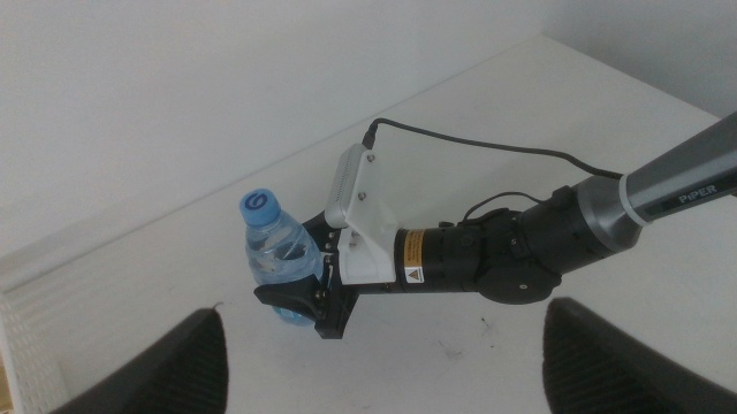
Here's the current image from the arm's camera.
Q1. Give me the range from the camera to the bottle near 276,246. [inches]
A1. 17.6

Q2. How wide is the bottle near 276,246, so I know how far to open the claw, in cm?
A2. 5.3

